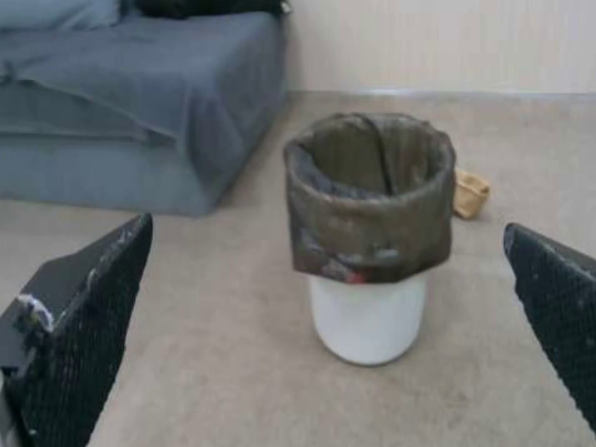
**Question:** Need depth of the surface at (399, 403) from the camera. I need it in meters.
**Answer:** 0.632 m

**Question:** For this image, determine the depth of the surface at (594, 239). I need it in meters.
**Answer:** 0.881 m

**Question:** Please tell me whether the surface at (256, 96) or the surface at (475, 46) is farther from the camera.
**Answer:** the surface at (475, 46)

